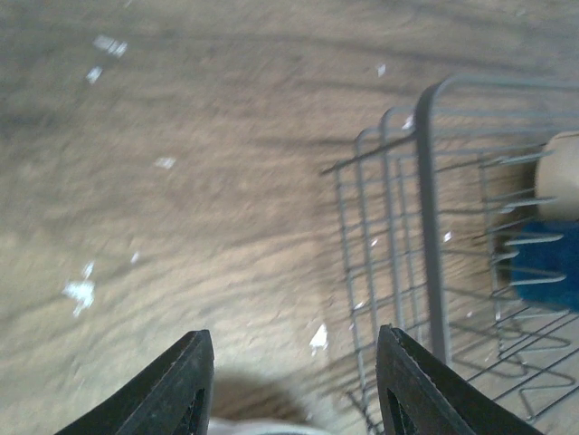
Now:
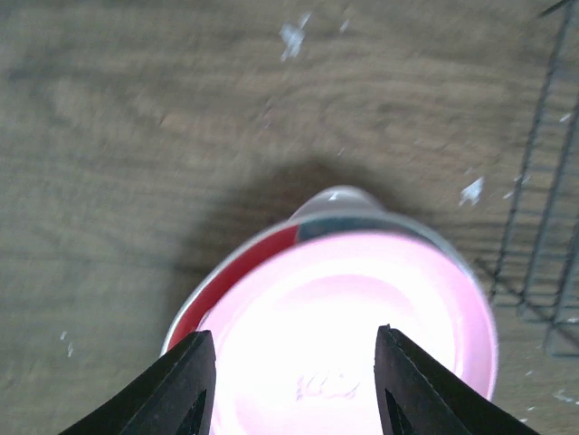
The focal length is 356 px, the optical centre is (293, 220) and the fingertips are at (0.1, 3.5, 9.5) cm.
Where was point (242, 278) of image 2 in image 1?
out of view
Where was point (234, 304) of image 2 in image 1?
out of view
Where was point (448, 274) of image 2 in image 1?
out of view
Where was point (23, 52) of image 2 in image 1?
out of view
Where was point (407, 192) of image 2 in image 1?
[258, 369]
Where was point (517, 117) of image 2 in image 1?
[335, 259]
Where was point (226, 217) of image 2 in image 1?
out of view
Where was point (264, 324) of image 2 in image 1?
out of view
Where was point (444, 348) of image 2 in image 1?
out of view
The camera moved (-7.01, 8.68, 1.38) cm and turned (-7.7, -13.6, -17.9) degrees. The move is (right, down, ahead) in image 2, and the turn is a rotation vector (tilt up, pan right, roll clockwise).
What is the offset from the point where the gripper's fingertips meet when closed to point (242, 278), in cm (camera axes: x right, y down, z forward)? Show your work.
In image 1: out of view, so can't triangulate
Estimated depth ~ 18.1 cm
Right of the camera = (x - centre x) * depth / focal length = (242 - 293) * 18.1 / 356 = -2.6 cm
Down from the camera = (y - centre y) * depth / focal length = (278 - 220) * 18.1 / 356 = 2.9 cm
Offset = (right, down, depth) - fingertips = (-2.6, 2.9, 18.1) - (0.1, 3.5, 9.5) = (-2.7, -0.6, 8.6) cm
Between the fingers? no
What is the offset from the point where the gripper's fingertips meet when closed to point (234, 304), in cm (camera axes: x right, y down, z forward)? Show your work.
In image 1: out of view, so can't triangulate
Estimated depth ~ 18.8 cm
Right of the camera = (x - centre x) * depth / focal length = (234 - 293) * 18.8 / 356 = -3.1 cm
Down from the camera = (y - centre y) * depth / focal length = (304 - 220) * 18.8 / 356 = 4.4 cm
Offset = (right, down, depth) - fingertips = (-3.1, 4.4, 18.8) - (0.1, 3.5, 9.5) = (-3.2, 0.9, 9.3) cm
Between the fingers? no
